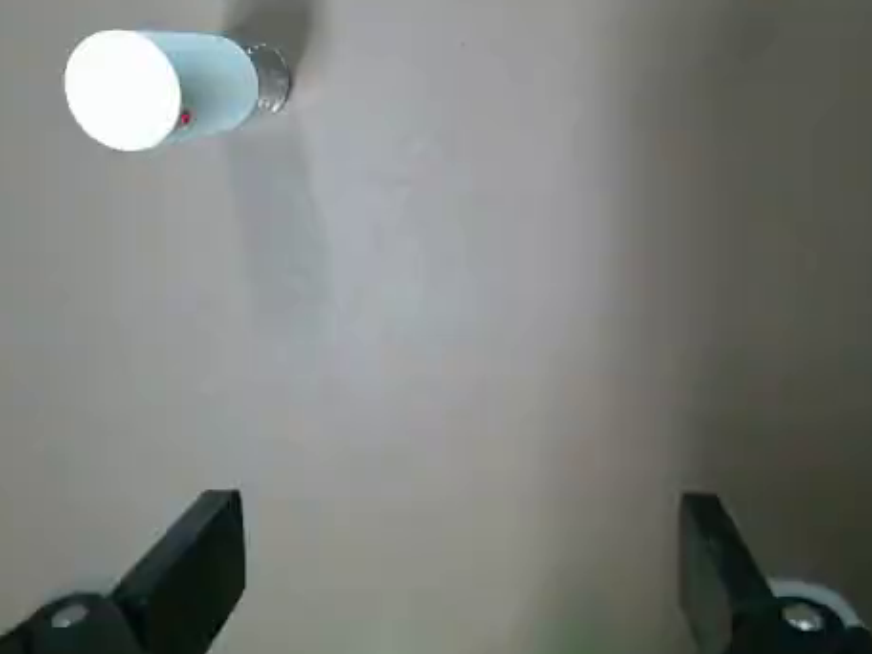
Q1. Give me the in-plane correction for aiming the gripper at the oil pot at x=159, y=88. Use millimetres. No need to be exact.
A1. left 169 mm, up 110 mm

Q2. How far forward must the end effector still travel before its fingertips draw level with the oil pot at x=159, y=88? Use millimetres. No need to be exact.
A2. 226 mm

